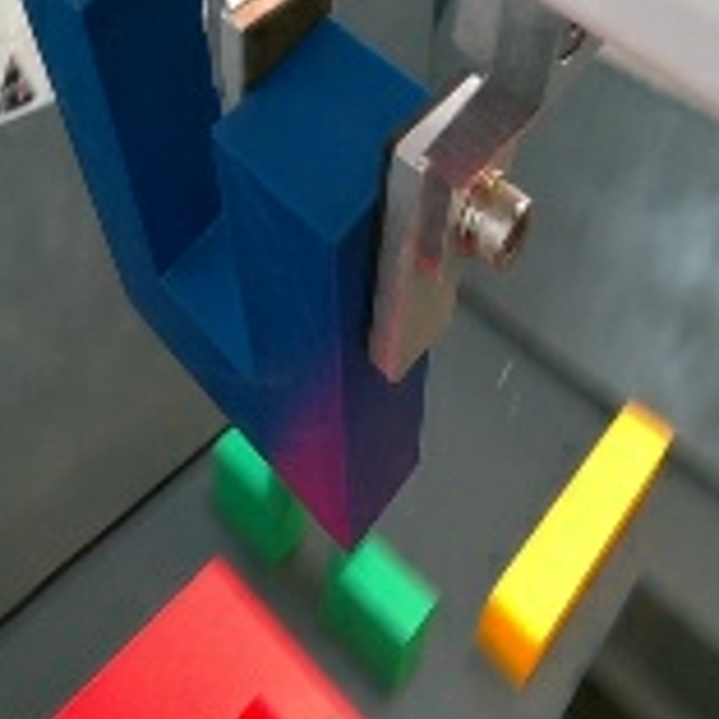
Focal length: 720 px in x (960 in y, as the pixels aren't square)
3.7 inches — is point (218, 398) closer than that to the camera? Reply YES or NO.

NO

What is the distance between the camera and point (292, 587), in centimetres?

Maybe 47.0 centimetres.

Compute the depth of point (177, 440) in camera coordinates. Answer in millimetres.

Around 507 millimetres.

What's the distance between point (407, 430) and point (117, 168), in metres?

My estimate is 0.091 metres.

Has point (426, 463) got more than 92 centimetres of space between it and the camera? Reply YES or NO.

NO

